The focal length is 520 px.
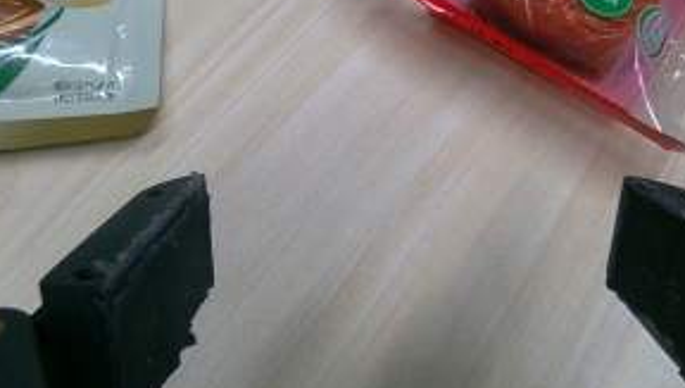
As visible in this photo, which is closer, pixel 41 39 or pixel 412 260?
pixel 412 260

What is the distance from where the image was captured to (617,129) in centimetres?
15.8

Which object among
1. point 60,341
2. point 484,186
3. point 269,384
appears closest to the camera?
point 60,341

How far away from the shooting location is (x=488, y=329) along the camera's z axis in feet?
0.433

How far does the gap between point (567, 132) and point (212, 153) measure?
109mm

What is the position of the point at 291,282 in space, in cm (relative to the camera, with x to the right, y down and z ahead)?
(-1.3, 2.3, 13.8)

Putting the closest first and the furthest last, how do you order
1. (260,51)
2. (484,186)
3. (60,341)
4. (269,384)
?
1. (60,341)
2. (269,384)
3. (484,186)
4. (260,51)

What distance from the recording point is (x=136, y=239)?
7.2 cm

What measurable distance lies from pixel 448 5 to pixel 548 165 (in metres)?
0.061

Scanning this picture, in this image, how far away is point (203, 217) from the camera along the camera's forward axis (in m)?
0.091

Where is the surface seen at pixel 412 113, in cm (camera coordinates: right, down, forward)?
(2.2, -2.5, 16.0)

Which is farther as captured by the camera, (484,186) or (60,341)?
(484,186)

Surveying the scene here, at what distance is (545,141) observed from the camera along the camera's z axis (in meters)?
0.156

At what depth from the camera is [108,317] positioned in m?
0.062

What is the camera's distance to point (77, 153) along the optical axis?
0.153 m

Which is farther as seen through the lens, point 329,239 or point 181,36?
point 181,36

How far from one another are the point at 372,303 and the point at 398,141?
1.96 inches

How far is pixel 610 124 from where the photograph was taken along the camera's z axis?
6.24 inches

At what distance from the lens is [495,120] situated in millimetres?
159

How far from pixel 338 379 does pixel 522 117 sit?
3.75 inches

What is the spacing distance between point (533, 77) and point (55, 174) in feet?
0.491

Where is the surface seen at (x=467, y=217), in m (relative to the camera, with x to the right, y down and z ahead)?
(0.035, 0.007, 0.145)

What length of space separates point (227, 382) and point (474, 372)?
0.060 m
